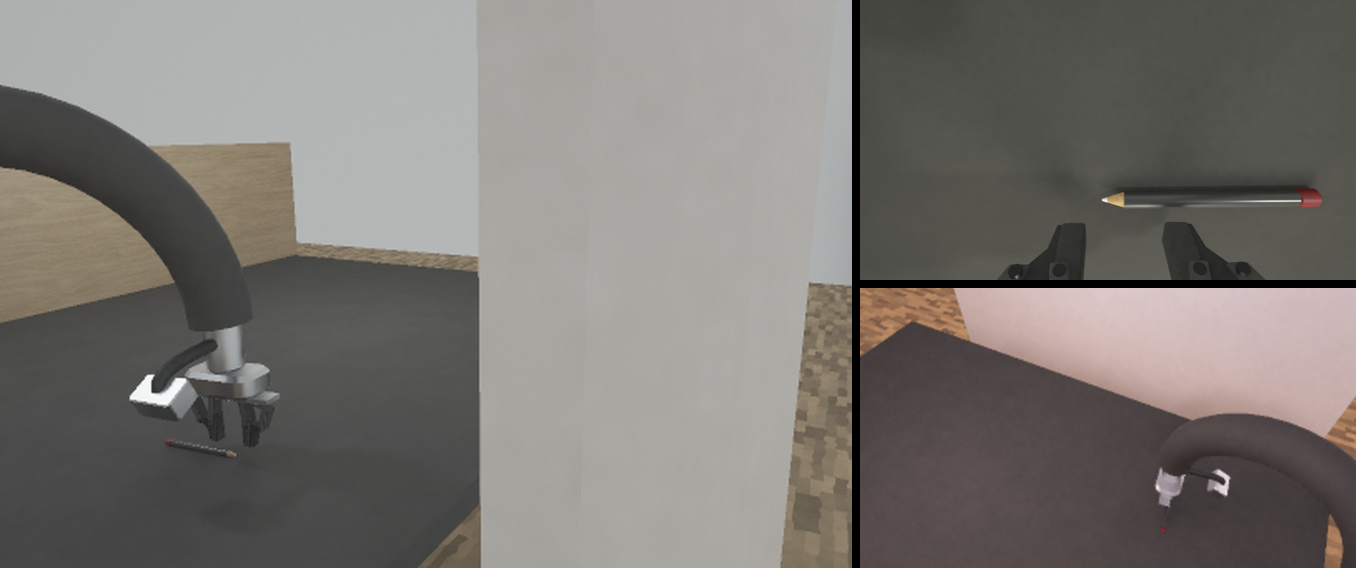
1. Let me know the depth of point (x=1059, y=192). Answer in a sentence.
By my estimate, point (x=1059, y=192) is 11.3 centimetres from the camera.
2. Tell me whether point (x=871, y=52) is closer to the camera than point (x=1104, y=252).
yes
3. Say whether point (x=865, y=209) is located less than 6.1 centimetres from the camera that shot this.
no
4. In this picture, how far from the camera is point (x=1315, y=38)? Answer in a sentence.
Seen from the camera, point (x=1315, y=38) lies at a depth of 8.0 centimetres.
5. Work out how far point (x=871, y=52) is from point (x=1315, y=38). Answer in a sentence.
From point (x=871, y=52) to point (x=1315, y=38) it is 15.2 centimetres.
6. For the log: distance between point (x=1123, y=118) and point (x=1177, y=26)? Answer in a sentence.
The actual distance between point (x=1123, y=118) and point (x=1177, y=26) is close to 3.7 centimetres.
